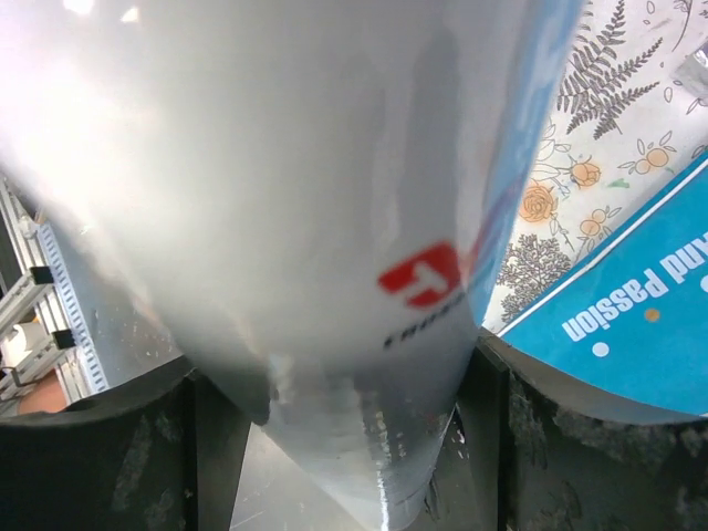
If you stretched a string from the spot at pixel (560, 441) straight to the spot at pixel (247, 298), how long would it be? 2.1 inches
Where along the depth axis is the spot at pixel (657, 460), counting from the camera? 1.9 inches
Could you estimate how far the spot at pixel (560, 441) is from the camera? 2.6 inches
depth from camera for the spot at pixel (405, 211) 2.4 inches
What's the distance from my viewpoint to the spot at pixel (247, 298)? 2.7 inches
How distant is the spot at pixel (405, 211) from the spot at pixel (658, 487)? 1.8 inches
